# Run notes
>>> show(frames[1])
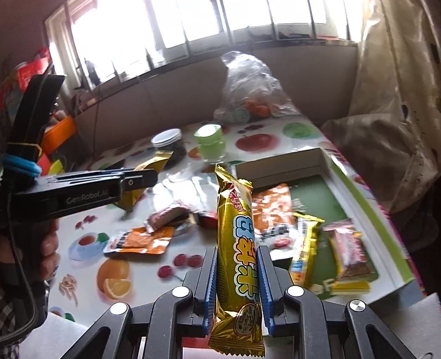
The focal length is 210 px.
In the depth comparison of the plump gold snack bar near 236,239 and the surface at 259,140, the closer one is the plump gold snack bar near 236,239.
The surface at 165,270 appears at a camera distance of 235 mm.
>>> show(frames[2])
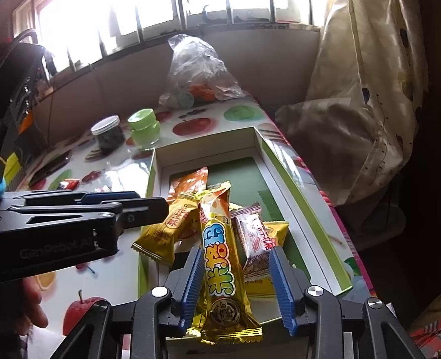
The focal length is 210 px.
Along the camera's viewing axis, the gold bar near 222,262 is 119 mm out.
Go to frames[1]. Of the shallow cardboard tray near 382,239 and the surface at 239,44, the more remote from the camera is the surface at 239,44.
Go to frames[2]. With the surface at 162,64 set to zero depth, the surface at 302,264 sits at -406 mm.
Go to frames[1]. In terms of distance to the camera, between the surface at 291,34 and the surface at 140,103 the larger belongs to the surface at 140,103.
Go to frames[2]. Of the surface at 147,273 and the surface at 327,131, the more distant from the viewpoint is the surface at 327,131.
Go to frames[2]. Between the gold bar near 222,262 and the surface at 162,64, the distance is 634 mm.
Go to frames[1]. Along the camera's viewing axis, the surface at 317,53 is 536 mm out.
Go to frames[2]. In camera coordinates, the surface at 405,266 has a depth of 515 mm.
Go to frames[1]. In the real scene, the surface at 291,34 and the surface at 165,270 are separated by 748 mm, point to point.
